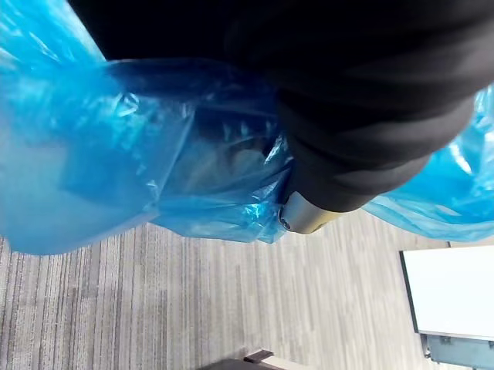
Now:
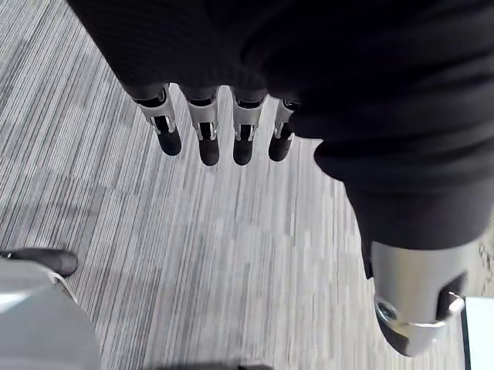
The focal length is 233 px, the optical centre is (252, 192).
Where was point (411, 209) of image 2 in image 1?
moved
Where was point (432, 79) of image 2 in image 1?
moved
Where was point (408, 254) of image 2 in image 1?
moved
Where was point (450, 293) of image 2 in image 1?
moved
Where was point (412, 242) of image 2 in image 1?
moved
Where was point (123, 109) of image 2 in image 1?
hidden
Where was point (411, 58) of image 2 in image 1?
moved
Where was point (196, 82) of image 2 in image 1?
moved
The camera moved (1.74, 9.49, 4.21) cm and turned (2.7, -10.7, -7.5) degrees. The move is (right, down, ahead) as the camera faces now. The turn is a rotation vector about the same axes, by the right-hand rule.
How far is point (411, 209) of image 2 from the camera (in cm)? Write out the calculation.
In image 1: it moved, so can't triangulate
Depth by eye ≈ 13.8 cm
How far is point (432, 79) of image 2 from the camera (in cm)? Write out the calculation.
In image 1: it moved, so can't triangulate
Depth by eye ≈ 9.5 cm
